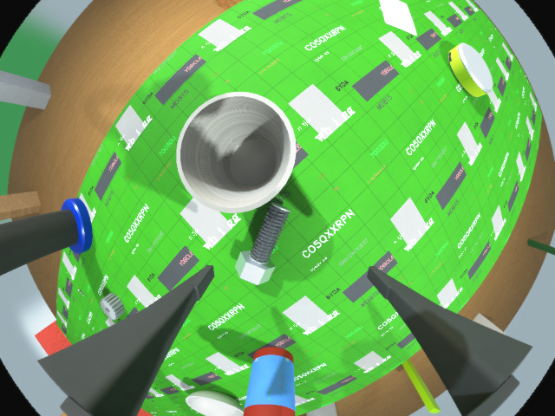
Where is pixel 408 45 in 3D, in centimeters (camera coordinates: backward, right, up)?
(-15.6, 17.6, 21.8)

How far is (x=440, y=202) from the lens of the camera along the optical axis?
18.3 cm

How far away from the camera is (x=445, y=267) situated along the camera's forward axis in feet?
0.635

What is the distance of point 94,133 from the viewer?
40.58 inches

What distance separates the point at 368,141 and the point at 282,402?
28.5 centimetres

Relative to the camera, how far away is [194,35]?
0.539 feet

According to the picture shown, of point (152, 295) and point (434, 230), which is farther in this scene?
point (152, 295)

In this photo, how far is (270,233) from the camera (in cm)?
17.0

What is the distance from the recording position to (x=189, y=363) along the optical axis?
9.01 inches

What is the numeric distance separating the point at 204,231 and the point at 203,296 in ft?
0.272

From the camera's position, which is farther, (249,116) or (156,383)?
(156,383)

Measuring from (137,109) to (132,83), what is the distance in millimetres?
1458

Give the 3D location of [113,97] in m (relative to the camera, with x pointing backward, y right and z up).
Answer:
(-0.989, -1.303, 0.877)

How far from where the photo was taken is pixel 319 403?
0.780ft

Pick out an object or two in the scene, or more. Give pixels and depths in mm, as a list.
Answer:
- bottle (271, 384): 153 mm
- gear (113, 305): 198 mm
- bolt (263, 247): 171 mm
- bowl (213, 406): 239 mm
- cup (236, 152): 180 mm
- card (394, 21): 149 mm

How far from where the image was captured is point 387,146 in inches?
7.00

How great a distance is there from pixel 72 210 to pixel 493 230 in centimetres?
67.8

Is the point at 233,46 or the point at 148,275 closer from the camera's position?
the point at 233,46
